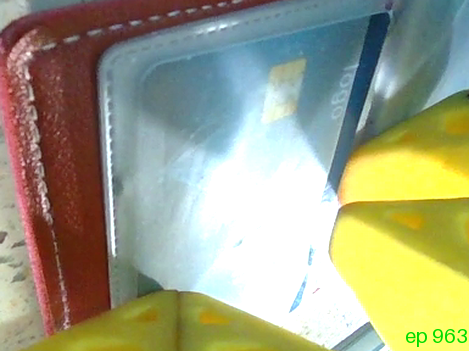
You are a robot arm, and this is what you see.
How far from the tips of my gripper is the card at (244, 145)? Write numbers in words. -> Thirty-seven millimetres.
